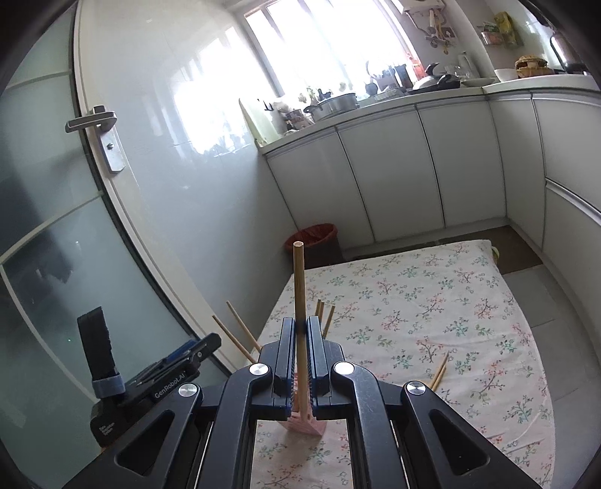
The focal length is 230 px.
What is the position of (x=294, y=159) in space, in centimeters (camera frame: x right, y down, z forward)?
(-3.6, -52.2, 107.3)

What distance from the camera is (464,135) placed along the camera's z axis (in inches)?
29.60

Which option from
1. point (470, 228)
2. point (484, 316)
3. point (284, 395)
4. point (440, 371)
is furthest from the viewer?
point (470, 228)

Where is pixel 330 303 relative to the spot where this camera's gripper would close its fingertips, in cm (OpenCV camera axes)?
(7.0, 6.2, 44.4)

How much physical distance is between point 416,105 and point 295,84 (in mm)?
1027

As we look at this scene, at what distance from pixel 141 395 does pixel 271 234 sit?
37.39 inches

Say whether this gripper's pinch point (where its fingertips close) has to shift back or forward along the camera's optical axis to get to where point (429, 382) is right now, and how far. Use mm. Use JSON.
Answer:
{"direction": "forward", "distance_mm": 170}

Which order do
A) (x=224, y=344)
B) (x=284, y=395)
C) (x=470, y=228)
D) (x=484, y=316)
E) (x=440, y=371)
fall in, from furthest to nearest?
1. (x=470, y=228)
2. (x=224, y=344)
3. (x=484, y=316)
4. (x=440, y=371)
5. (x=284, y=395)

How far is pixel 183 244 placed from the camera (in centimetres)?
59.7

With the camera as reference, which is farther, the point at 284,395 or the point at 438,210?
the point at 438,210

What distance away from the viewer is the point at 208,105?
0.746 meters

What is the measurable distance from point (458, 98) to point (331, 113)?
62.8 centimetres

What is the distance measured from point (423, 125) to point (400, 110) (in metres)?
0.124

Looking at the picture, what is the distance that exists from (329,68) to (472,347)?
179.1cm

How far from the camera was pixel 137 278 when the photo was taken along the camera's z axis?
0.367 m

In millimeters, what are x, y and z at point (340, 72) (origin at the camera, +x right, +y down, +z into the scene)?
(273, -1353, 1203)

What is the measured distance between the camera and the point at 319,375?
0.075m

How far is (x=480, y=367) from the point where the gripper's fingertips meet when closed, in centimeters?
34.7

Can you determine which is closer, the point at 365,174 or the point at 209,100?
the point at 209,100

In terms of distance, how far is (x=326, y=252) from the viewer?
101.3 cm

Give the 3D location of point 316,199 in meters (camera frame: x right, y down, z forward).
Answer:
(0.077, -0.332, 1.163)

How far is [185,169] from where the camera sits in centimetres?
63.3

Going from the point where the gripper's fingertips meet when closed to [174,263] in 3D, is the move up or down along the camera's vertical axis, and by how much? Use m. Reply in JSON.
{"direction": "up", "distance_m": 0.038}

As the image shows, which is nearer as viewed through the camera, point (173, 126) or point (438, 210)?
point (173, 126)

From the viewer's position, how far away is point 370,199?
108.1 centimetres

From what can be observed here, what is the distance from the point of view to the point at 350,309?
529mm

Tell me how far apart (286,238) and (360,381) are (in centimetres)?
111.5
